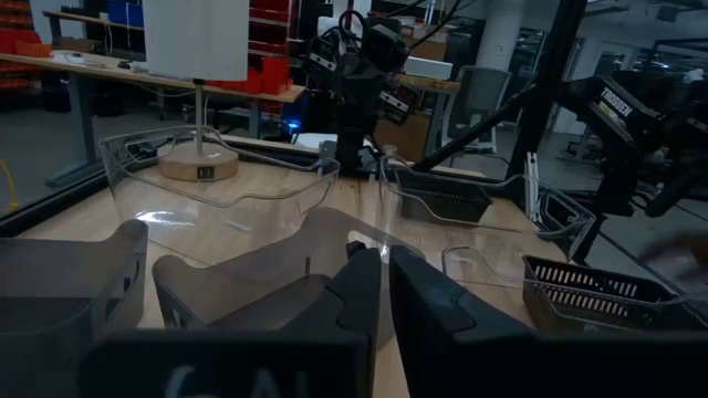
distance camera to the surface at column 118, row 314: 261 mm
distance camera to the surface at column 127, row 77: 1857 mm
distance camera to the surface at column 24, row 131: 2920 mm
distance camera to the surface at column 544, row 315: 380 mm
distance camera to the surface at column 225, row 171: 647 mm
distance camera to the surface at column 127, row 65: 2085 mm
